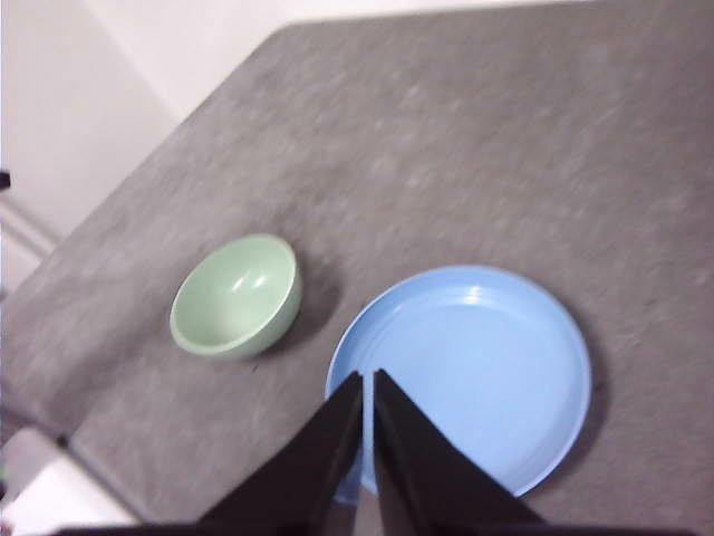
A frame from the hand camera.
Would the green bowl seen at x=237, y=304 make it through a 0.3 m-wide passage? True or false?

true

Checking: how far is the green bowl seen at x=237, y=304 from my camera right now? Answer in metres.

0.542

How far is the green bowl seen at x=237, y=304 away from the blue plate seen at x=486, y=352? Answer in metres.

0.274

